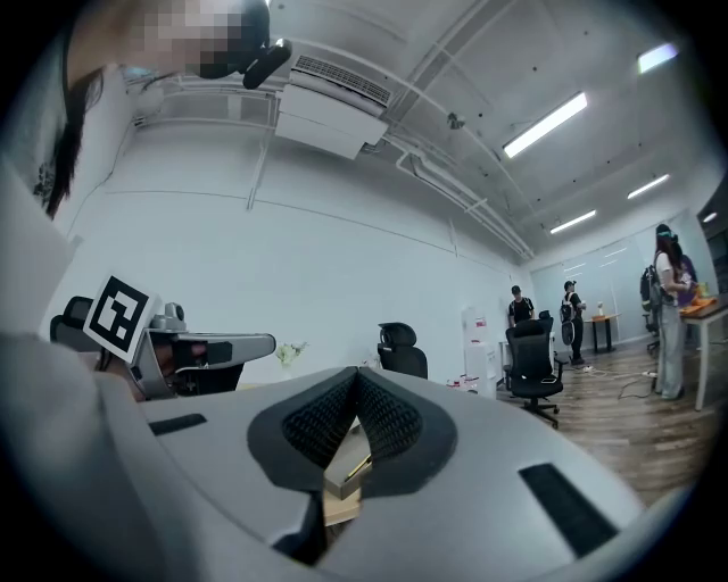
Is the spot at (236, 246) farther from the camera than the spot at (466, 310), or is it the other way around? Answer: The spot at (466, 310).
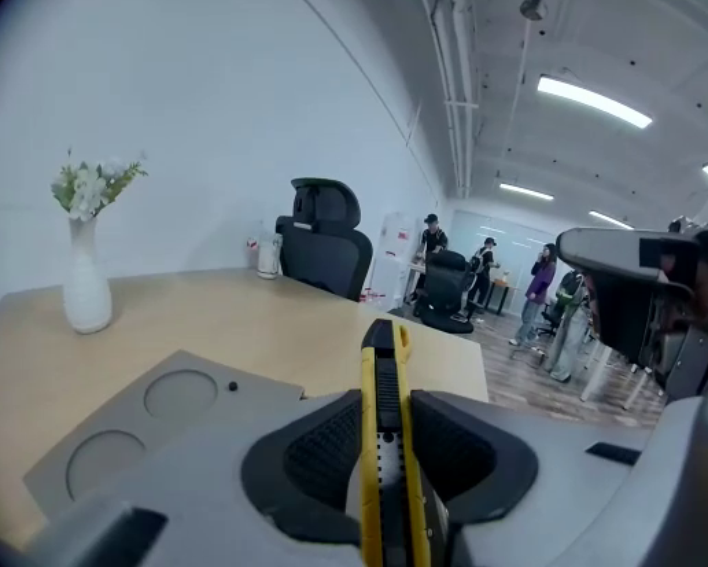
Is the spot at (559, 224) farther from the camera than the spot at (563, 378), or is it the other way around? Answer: The spot at (559, 224).
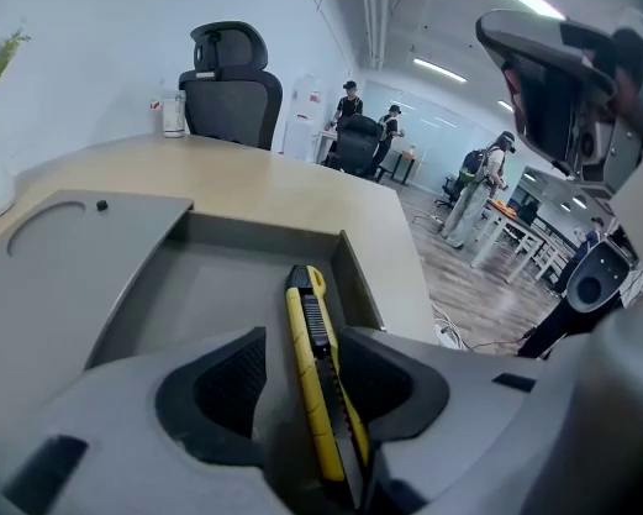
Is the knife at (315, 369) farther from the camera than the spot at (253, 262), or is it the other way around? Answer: The spot at (253, 262).
